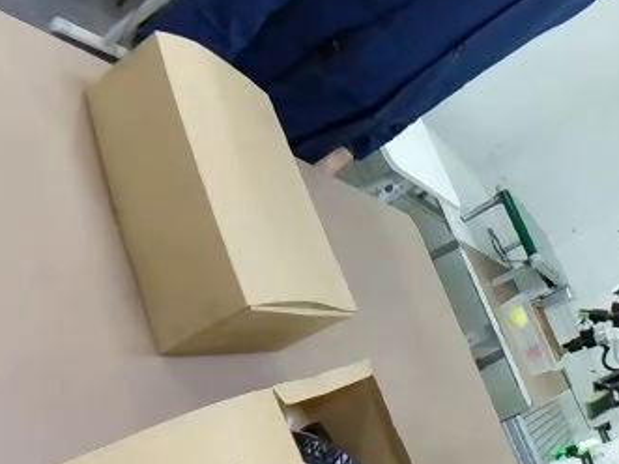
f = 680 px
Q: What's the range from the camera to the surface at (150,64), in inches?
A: 20.0 inches
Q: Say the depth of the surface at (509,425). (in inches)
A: 80.7 inches
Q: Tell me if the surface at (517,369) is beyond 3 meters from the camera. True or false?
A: false
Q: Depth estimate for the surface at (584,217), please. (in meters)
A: 3.226 meters
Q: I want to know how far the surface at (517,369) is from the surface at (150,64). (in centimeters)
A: 178.3 centimeters
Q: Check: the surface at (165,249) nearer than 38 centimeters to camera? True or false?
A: false
